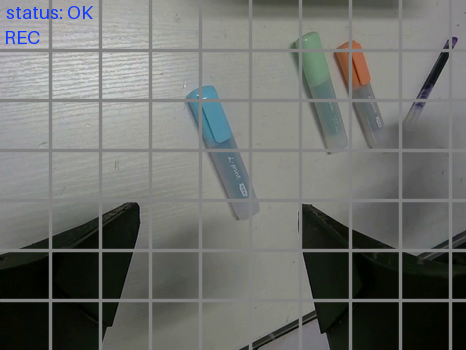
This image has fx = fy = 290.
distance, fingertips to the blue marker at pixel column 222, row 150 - 94 mm
